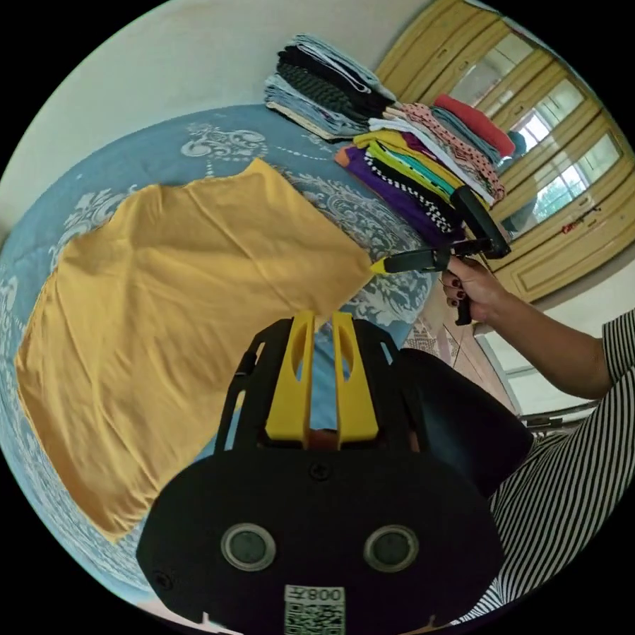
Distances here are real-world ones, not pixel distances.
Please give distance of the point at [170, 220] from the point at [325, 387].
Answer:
36.8cm.
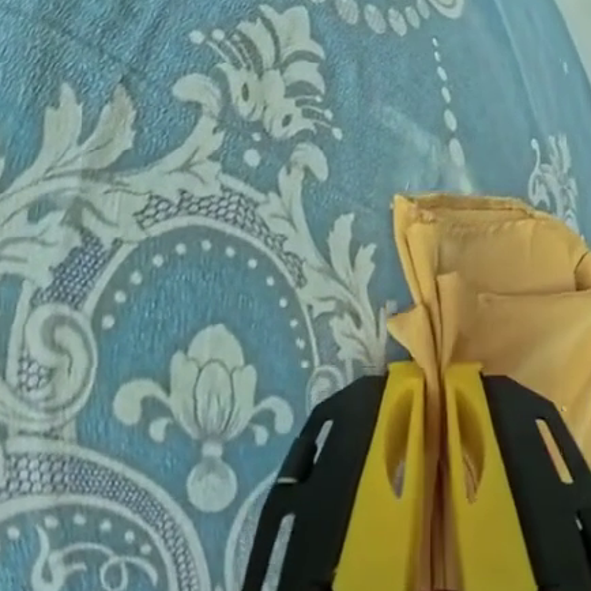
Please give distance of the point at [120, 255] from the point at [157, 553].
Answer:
9.4cm.
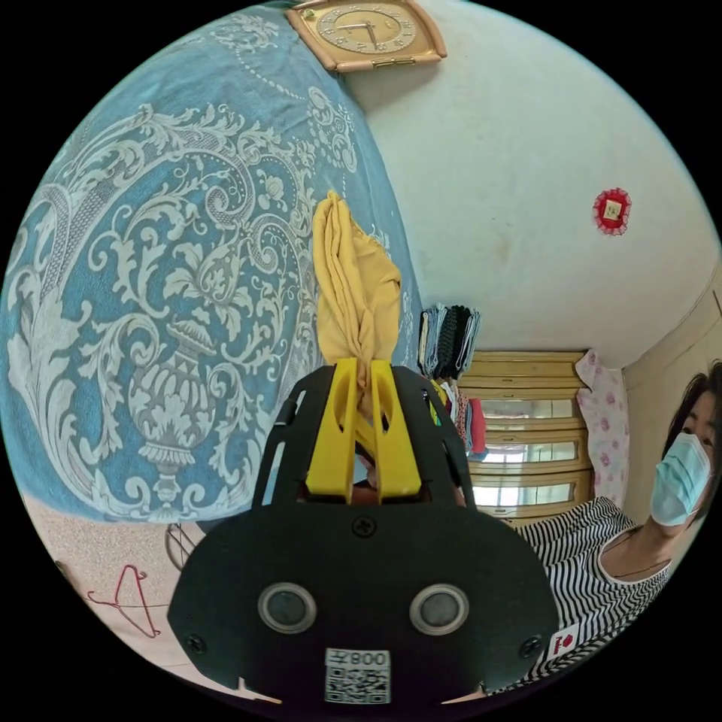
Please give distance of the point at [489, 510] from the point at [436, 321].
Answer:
165.4cm.
